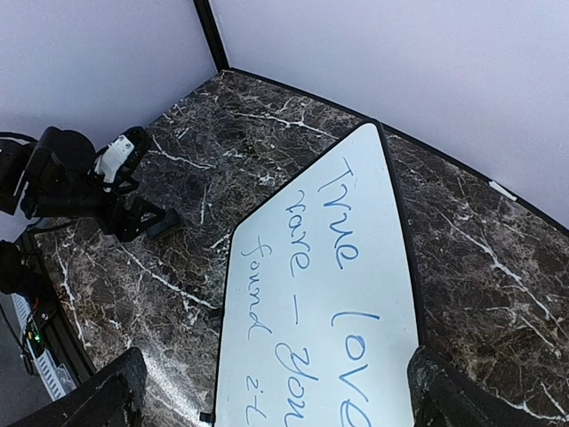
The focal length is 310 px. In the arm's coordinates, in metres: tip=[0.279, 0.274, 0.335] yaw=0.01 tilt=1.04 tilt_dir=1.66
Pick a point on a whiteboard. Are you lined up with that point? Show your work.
Whiteboard: pixel (321, 342)
Going straight down, the gripper lands at: (305, 384)
Error right in the image ≈ 0.015 m
Error up in the image ≈ 0.035 m
Image right, in the arm's axes = (cos(yaw), sin(yaw)) = (cos(0.01), sin(0.01)) = (1.000, 0.010)
Image up, in the arm's axes = (-sin(yaw), cos(yaw)) = (-0.010, 1.000)
Move = error right * image right + error up * image up = 0.015 * (1.000, 0.010) + 0.035 * (-0.010, 1.000) = (0.015, 0.035) m
New position = tip + move = (0.279, 0.274) + (0.015, 0.035) = (0.294, 0.309) m
Distance to move = sqrt(0.015^2 + 0.035^2) = 0.038 m
Lined up (within 0.02 m)? 0.038 >= 0.02, so no
